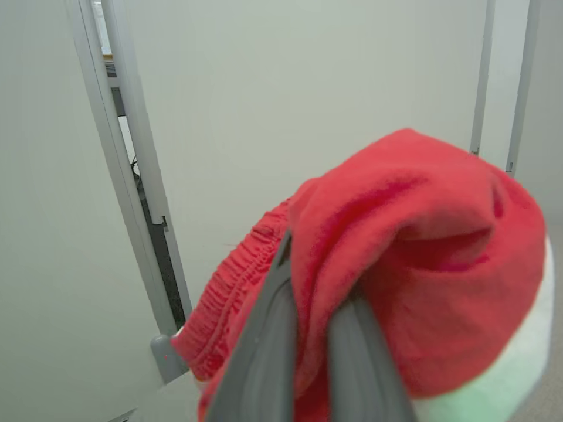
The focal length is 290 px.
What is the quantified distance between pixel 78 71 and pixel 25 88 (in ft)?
0.242

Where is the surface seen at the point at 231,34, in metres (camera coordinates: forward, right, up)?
(0.508, -0.088, 0.311)

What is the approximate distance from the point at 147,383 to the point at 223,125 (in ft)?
1.931

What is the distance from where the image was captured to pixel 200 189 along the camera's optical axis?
58.1 centimetres

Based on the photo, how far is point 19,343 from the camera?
523 mm

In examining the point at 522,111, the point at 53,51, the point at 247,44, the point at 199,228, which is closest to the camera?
the point at 53,51

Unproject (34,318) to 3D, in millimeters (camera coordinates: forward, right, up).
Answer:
(524, -427, -186)

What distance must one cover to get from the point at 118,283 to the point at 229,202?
0.256 metres

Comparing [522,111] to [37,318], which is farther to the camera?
[522,111]

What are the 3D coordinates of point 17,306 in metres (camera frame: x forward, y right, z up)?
(0.507, -0.442, -0.160)

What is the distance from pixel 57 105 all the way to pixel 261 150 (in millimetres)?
334

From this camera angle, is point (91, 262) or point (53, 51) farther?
point (91, 262)

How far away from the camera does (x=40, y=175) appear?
47.3 centimetres

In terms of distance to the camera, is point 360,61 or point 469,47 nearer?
point 360,61

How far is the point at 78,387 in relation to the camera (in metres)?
0.594

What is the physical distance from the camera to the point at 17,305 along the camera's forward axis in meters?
0.507

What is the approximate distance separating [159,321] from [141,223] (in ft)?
0.731

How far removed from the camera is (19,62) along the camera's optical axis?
42.1 cm

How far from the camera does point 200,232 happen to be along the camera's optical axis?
611 millimetres

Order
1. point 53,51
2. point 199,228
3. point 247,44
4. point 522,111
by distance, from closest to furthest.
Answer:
point 53,51, point 247,44, point 199,228, point 522,111

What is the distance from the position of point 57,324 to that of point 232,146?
1.485 ft

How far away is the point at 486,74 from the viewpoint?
2.627 feet

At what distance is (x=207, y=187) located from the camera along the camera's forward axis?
0.586 m
